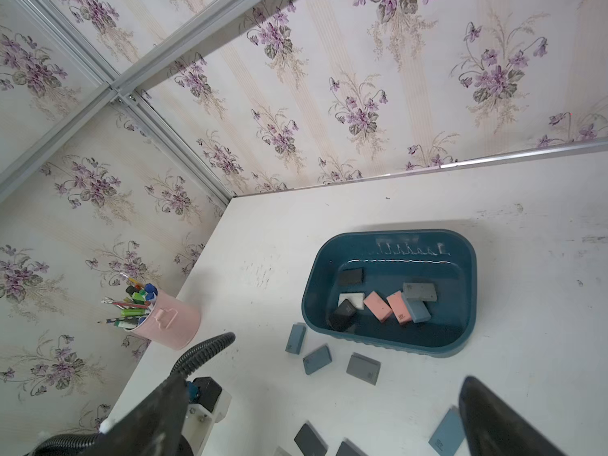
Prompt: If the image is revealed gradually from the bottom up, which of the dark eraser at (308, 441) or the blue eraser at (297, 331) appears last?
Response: The blue eraser.

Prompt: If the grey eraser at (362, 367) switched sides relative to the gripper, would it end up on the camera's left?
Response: Yes.

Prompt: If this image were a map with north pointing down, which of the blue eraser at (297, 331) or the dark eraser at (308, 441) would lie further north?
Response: The dark eraser.

